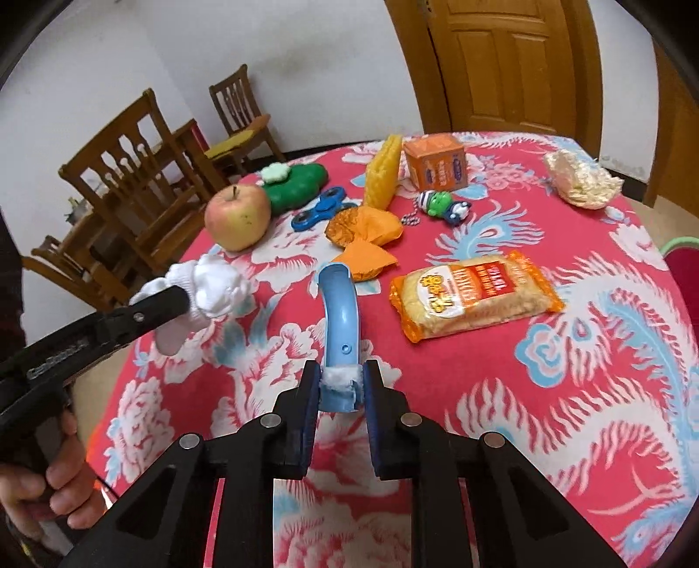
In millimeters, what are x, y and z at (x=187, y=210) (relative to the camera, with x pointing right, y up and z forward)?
(-618, 349, 899)

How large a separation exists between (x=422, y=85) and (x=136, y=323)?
4.890 ft

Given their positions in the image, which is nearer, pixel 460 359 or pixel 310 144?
pixel 460 359

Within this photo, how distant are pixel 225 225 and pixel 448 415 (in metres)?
0.243

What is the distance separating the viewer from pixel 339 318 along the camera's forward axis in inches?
5.25

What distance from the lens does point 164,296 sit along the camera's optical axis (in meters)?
0.132

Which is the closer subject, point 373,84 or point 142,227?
point 142,227

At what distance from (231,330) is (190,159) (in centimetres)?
123.5

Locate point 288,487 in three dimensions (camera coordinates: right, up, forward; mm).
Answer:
(-31, -105, 122)

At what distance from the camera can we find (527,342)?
0.126m

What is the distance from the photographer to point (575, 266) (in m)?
0.138

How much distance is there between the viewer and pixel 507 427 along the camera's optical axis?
0.343 ft

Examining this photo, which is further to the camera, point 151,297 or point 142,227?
point 142,227

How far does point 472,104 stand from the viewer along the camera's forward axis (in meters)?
1.126

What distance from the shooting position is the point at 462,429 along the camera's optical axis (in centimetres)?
11.4

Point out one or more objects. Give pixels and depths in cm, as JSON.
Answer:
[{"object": "small orange box", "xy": [437, 164], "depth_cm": 20.6}, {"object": "blue fidget spinner", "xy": [321, 214], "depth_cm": 25.8}, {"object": "yellow corn", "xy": [385, 175], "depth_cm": 19.8}, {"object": "orange wrapper", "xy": [367, 236], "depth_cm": 20.0}, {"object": "sealed snack packet", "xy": [476, 297], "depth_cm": 13.2}, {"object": "apple", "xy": [238, 219], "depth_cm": 23.8}]

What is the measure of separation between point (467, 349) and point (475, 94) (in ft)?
5.411

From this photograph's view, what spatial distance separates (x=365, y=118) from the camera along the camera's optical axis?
1325mm
